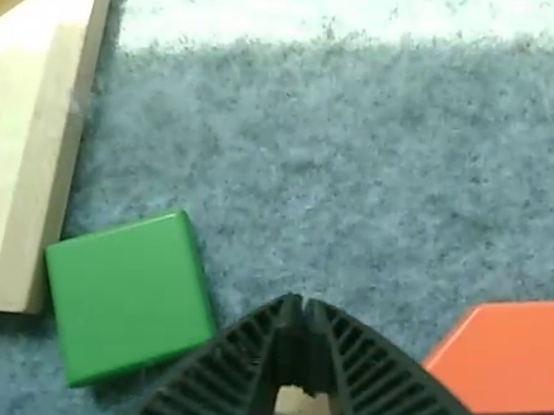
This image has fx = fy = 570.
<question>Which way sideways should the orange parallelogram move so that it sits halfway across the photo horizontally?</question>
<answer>left</answer>
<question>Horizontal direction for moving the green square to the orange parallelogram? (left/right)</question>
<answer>right</answer>
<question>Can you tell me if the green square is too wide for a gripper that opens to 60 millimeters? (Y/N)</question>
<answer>N</answer>
